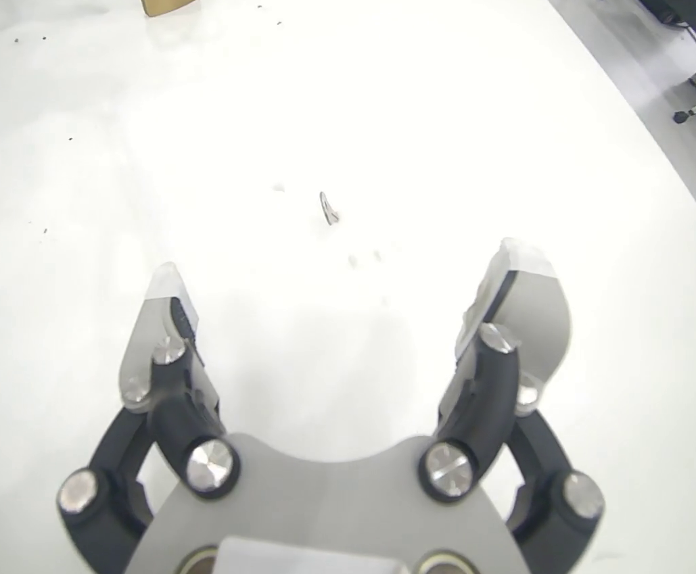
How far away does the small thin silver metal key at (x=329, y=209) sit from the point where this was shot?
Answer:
~20.0 cm
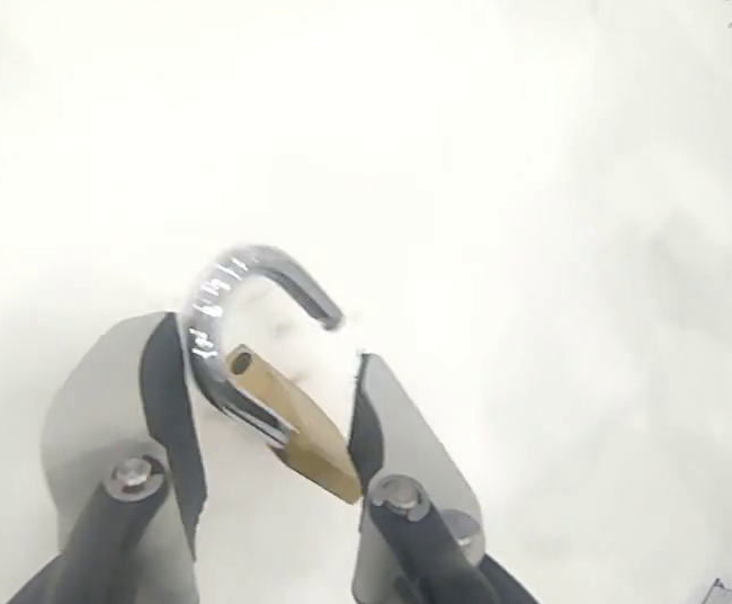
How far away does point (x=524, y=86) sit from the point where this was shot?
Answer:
~24.6 cm
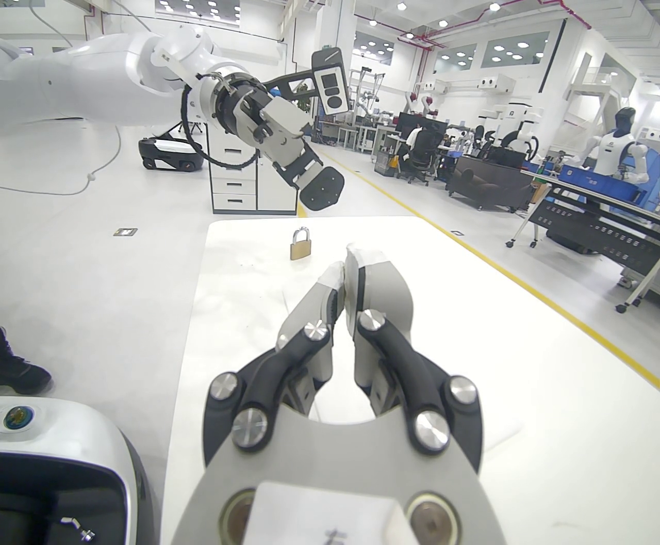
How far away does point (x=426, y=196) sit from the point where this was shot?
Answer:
~382.3 cm
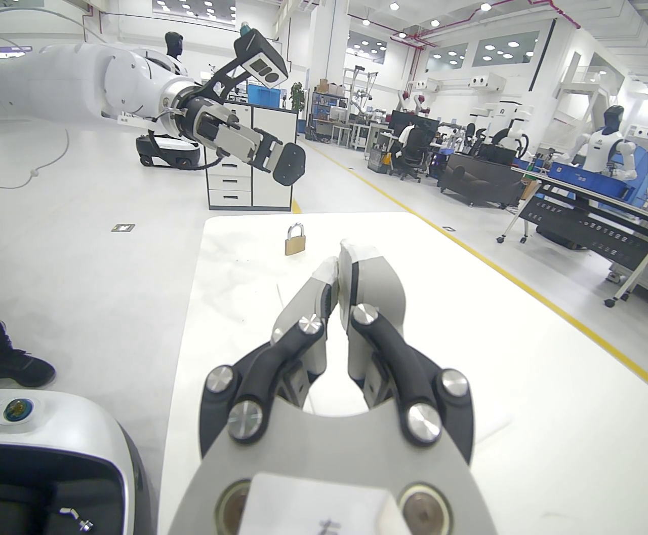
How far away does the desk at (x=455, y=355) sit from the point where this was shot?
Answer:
~31.3 cm
